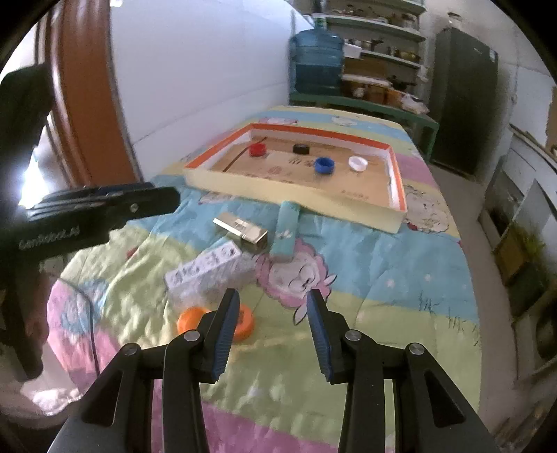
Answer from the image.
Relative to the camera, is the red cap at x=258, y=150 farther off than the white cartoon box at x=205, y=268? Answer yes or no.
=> yes
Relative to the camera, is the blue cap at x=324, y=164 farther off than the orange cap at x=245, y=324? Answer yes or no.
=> yes
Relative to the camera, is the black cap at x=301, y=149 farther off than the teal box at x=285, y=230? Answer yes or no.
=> yes
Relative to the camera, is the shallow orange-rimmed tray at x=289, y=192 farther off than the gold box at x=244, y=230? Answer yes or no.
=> yes
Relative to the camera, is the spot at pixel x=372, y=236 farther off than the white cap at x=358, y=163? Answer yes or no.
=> no
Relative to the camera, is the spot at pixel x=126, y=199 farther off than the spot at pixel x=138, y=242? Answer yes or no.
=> no
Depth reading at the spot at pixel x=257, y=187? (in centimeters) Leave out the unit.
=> 25.4
